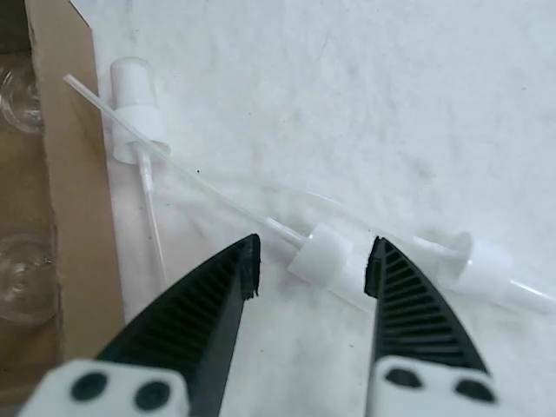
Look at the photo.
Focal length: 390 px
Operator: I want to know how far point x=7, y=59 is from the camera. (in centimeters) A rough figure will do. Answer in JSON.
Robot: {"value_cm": 18}
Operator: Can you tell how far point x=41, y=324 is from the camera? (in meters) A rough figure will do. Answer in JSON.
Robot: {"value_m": 0.16}
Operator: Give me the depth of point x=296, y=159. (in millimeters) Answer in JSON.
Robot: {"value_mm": 180}
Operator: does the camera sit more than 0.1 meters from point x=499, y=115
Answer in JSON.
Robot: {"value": true}
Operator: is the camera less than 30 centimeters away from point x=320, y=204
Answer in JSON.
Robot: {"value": true}
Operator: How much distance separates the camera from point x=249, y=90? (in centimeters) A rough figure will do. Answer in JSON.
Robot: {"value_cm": 19}
